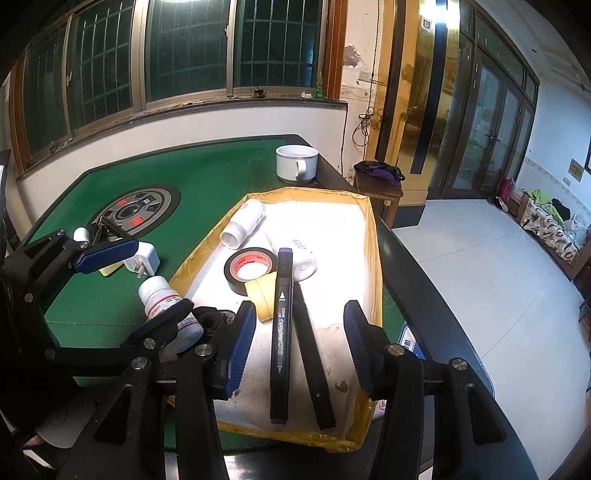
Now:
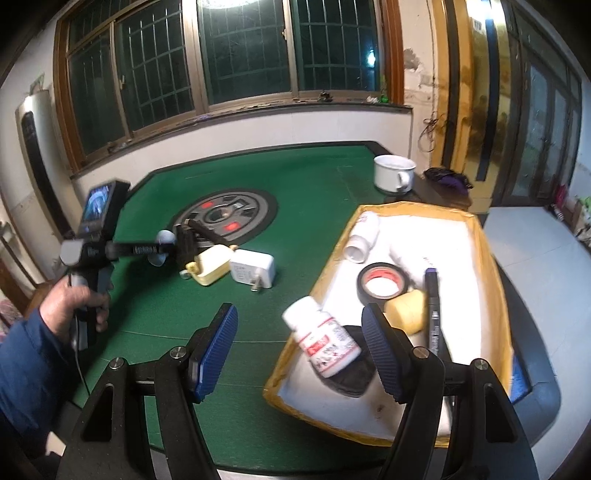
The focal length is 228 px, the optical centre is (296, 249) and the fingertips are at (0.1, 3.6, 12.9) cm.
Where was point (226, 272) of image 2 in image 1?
[123, 262]
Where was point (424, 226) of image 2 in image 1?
[309, 211]
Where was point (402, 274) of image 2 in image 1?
[271, 257]
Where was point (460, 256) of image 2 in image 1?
[350, 239]
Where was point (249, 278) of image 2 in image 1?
[134, 266]
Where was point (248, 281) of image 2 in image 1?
[134, 269]
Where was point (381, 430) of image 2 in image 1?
[237, 415]
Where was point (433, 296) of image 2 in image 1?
[283, 276]
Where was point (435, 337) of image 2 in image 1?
[281, 320]
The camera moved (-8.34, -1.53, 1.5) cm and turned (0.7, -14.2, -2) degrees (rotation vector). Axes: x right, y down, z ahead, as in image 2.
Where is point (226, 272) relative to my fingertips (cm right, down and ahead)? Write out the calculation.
Same point in image 1: (123, 262)
Lens distortion: too large to triangulate
Depth ≈ 29.4 cm
Right of the camera ≈ -9.4 cm
Down from the camera ≈ 3.0 cm
From the fingertips = (right, down, depth) - fingertips = (-9.4, 3.0, 29.4) - (0.1, 3.6, 12.9) = (-9.5, -0.6, 16.5) cm
Between the fingers? no
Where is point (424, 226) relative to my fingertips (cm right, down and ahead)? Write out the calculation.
Same point in image 1: (309, 211)
Lens distortion: too large to triangulate
Depth ≈ 28.4 cm
Right of the camera ≈ 18.0 cm
Down from the camera ≈ -3.3 cm
From the fingertips = (right, down, depth) - fingertips = (18.0, -3.3, 28.4) - (0.1, 3.6, 12.9) = (17.9, -6.9, 15.5) cm
Between the fingers? no
